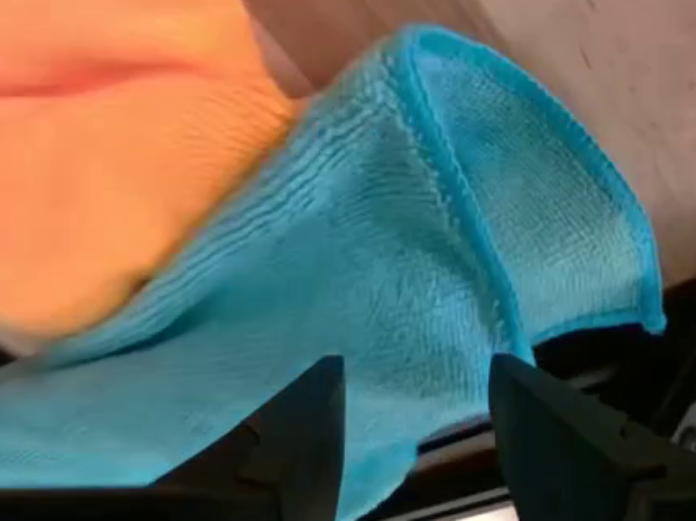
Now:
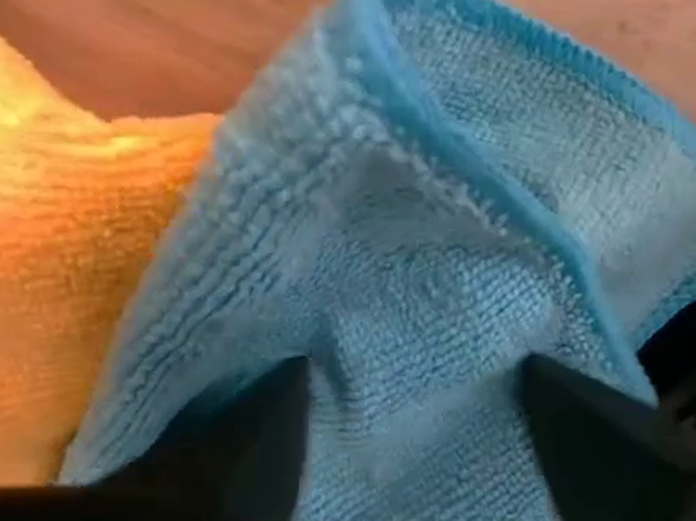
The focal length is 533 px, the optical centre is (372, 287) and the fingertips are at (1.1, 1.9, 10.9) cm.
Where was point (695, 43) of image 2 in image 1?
[690, 150]
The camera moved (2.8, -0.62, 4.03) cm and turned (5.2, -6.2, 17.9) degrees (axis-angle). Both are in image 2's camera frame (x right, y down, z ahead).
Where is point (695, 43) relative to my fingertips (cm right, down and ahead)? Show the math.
Match in image 1: (690, 150)
Lens distortion: small
Without the rotation = (690, 150) rotated by (-5.2, 6.2, -17.9) degrees = (708, 89)
Parallax in y = 89 - 43 = 46 px
Pixels from centre = 89 - 287 = -198 px
Depth = (focal length * move down - pixels from centre * move ahead) / parallax = (533 * (-0.62) - (-198) * 4.03) / 46 = (-330.46 - (-797.94)) / 46 = 467.48 / 46 = 10.2 cm
Right of the camera = (x - centre x) * depth / focal length = (695 - 372) * 10.2 / 533 = 6.2 cm
Down from the camera = (y - centre y) * depth / focal length = (43 - 287) * 10.2 / 533 = -4.7 cm
From the fingertips = (right, down, depth) - fingertips = (6.2, -4.7, 10.2) - (1.1, 1.9, 10.9) = (5.1, -6.6, -0.7) cm
Between the fingers? no
